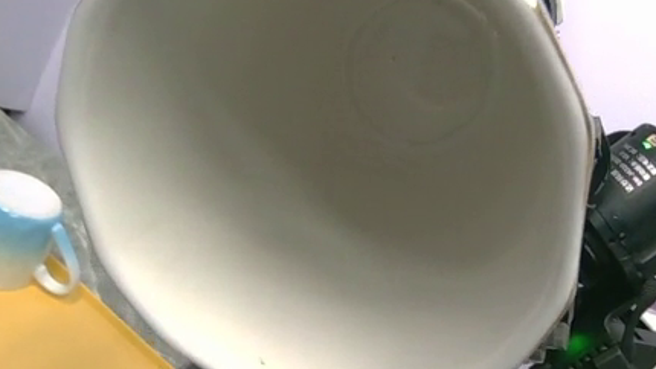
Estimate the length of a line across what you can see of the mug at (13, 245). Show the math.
Physical span ≈ 11.5 cm
Edge pixels: (10, 289), (20, 172)
Span in pixels = sqrt((20 - 10)^2 + (289 - 172)^2) = 117 px
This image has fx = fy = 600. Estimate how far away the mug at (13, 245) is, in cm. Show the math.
Distance from the camera = focal length * physical span / span in pixels = 600 * 11.5 / 117 = 59.0 cm
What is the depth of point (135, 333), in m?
0.640
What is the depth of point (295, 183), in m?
0.114
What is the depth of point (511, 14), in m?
0.068
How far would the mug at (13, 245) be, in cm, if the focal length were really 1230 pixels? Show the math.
Distance from the camera = focal length * physical span / span in pixels = 1230 * 11.5 / 117 = 120.9 cm
